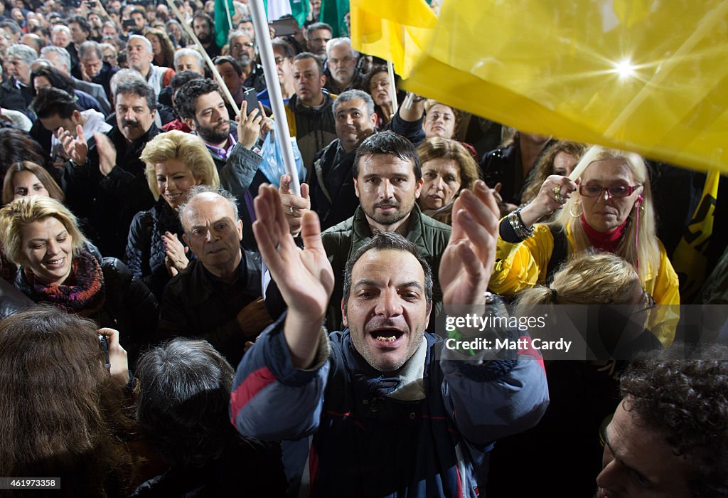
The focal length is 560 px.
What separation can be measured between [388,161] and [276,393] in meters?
0.85

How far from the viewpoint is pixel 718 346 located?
152 cm

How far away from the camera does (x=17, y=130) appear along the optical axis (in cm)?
295

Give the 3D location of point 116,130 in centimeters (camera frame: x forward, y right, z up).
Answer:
(309, -137, 66)

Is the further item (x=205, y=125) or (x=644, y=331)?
(x=205, y=125)

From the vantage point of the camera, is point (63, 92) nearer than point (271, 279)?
No

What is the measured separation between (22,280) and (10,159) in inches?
40.3

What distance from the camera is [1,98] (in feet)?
15.5

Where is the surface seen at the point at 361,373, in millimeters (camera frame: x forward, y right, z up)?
(1476, -7, -332)

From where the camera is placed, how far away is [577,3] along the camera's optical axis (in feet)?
4.37

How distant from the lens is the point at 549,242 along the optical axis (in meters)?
1.83

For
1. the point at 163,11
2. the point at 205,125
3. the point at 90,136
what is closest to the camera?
the point at 205,125

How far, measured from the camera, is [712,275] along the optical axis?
5.97 feet

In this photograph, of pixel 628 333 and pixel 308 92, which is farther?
pixel 308 92

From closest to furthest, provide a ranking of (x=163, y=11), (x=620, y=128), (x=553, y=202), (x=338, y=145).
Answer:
1. (x=620, y=128)
2. (x=553, y=202)
3. (x=338, y=145)
4. (x=163, y=11)

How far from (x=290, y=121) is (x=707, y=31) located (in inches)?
70.2

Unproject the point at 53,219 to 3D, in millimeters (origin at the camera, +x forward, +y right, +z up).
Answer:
(2051, -1147, 109)

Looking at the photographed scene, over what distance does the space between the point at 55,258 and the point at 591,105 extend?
1.85m

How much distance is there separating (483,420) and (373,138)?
970mm

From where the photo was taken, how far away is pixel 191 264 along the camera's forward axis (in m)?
2.01

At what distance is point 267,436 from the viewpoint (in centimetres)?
138

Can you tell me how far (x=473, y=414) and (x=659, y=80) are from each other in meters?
0.90

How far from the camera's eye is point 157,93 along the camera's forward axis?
501cm
